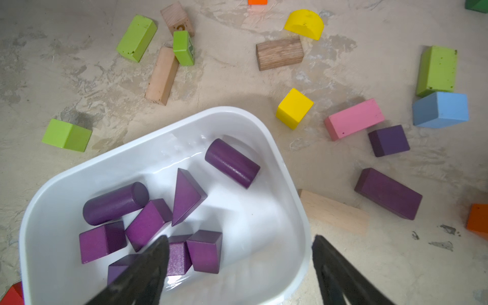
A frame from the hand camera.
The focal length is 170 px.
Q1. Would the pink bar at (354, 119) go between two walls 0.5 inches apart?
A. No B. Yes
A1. A. No

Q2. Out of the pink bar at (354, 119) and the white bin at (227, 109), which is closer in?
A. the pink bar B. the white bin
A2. B. the white bin

